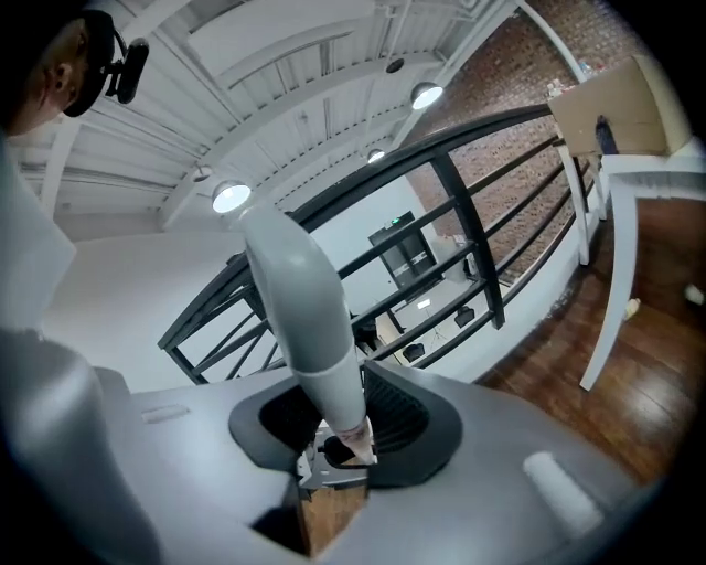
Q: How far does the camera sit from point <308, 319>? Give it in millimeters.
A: Relative to the camera, point <308, 319> sits at a depth of 63 millimeters.
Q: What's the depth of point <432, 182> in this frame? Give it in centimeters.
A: Looking through the camera, point <432, 182> is about 443.6 centimeters away.
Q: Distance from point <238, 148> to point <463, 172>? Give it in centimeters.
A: A string stretched from point <463, 172> to point <238, 148> would measure 459.0 centimeters.
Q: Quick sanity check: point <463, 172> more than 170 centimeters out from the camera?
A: Yes.
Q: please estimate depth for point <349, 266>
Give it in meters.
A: The estimated depth of point <349, 266> from the camera is 0.518 meters.
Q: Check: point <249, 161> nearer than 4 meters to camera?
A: Yes.
